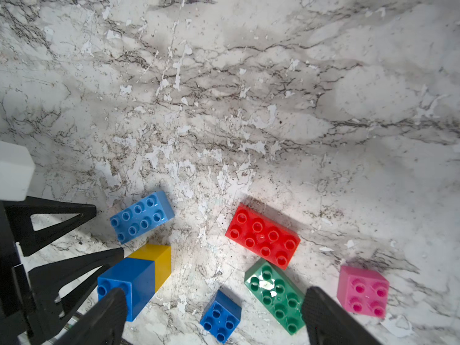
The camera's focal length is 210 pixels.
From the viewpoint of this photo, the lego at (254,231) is 0.192 metres away.
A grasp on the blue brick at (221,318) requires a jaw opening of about 0.033 metres.
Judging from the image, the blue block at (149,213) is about 0.067 metres long.
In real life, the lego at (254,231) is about 0.063 metres long.
